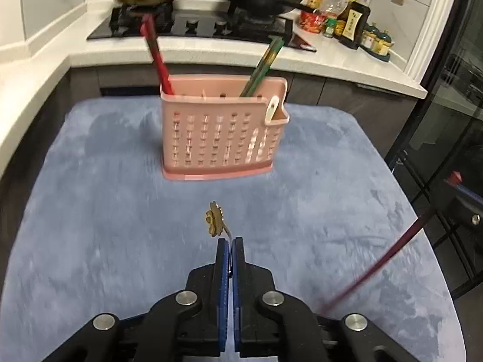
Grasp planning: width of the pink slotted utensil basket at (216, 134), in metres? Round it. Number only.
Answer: 0.18
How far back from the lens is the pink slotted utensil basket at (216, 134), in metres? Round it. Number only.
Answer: 0.36
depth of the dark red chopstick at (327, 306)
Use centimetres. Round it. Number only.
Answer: 30
